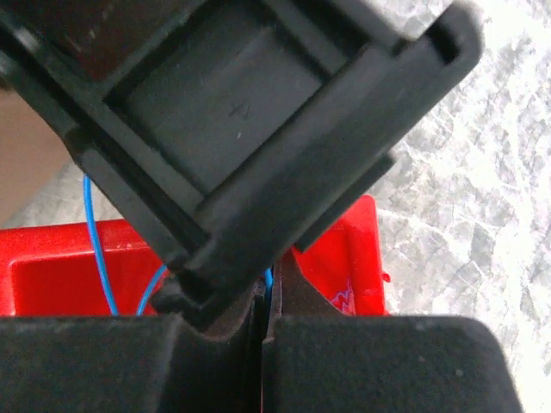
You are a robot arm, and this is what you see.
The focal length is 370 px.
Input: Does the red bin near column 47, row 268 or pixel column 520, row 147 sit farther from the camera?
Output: pixel column 520, row 147
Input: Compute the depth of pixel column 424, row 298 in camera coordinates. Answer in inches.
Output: around 7.7 inches
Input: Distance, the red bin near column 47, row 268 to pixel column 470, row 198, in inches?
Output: around 7.6 inches
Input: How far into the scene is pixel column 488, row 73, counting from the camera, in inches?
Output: around 7.6 inches
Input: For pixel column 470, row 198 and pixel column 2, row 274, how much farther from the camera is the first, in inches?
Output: around 3.0 inches
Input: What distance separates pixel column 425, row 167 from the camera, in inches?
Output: around 7.7 inches
